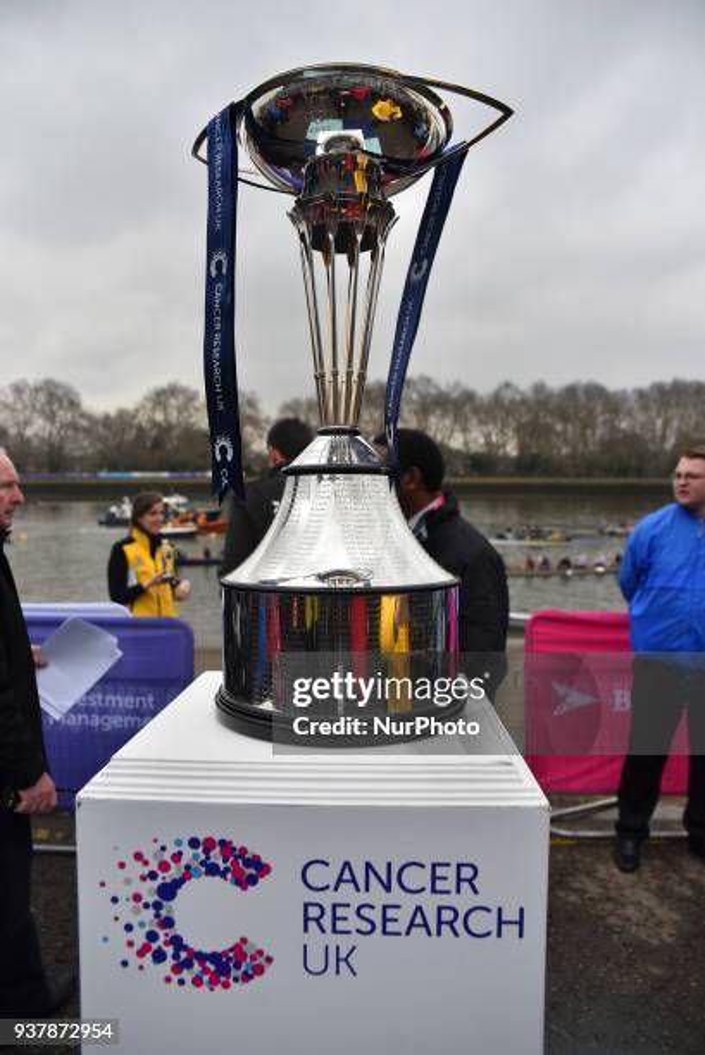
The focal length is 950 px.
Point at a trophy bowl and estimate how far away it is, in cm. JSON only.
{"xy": [343, 123], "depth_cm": 113.1}
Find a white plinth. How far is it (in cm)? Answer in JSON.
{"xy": [319, 938], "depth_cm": 94.8}
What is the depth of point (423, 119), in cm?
115.5
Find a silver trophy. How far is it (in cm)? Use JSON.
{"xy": [340, 478], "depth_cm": 114.2}
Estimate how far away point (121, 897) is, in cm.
94.8
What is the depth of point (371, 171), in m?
1.152
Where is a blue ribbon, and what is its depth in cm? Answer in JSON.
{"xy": [221, 307], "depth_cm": 113.4}
